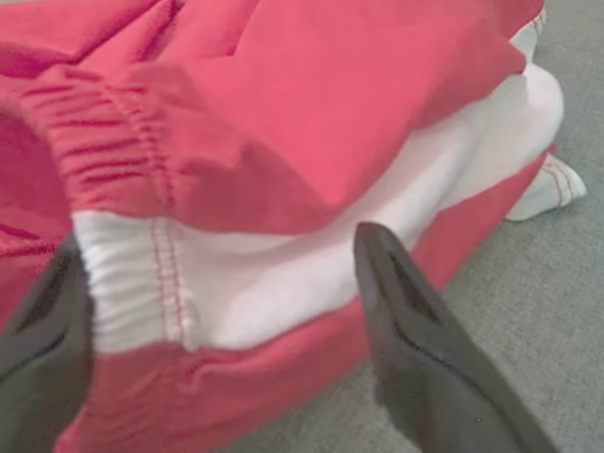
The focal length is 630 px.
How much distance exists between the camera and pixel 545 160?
0.691 feet

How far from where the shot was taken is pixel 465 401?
0.253ft

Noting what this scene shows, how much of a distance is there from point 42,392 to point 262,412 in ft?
0.188

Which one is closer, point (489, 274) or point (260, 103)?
point (260, 103)

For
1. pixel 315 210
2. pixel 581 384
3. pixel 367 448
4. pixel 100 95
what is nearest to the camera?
pixel 100 95

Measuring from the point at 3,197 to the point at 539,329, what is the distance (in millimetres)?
151

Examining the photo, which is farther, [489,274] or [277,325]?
[489,274]

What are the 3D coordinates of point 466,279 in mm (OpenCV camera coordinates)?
(48, 16, 194)

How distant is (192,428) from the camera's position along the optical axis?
111mm

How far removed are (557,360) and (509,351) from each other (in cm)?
1.5

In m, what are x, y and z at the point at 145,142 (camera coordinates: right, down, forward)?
(-0.026, -0.014, 0.101)

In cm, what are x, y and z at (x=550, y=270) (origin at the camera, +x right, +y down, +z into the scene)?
(7.8, 1.4, 21.0)

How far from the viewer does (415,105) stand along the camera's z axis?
151 millimetres

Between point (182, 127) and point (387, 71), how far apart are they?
0.217ft

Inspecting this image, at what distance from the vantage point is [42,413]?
72 millimetres

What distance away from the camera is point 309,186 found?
0.125 m

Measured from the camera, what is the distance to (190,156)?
103mm

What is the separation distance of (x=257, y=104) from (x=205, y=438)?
7.1 centimetres

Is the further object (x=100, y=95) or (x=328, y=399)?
(x=328, y=399)

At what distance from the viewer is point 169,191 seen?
10.1 centimetres

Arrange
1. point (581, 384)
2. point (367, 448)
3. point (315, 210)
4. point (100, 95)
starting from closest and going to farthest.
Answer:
point (100, 95) → point (315, 210) → point (367, 448) → point (581, 384)

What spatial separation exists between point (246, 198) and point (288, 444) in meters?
0.062

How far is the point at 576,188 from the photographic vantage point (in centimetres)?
22.9
